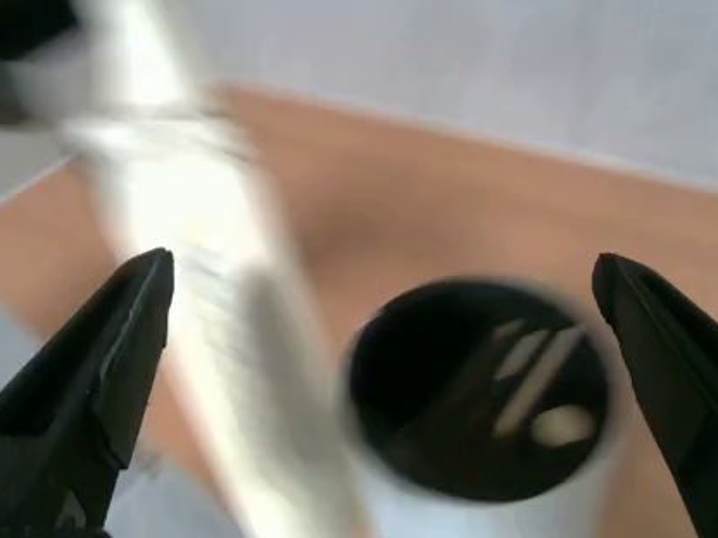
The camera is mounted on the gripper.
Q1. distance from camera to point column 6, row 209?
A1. It's about 95.1 cm away.

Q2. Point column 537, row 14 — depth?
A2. The depth is 66.0 cm.

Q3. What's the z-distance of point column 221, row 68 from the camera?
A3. I'd say 109.6 cm.

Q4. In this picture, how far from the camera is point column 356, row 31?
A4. I'd say 83.7 cm.

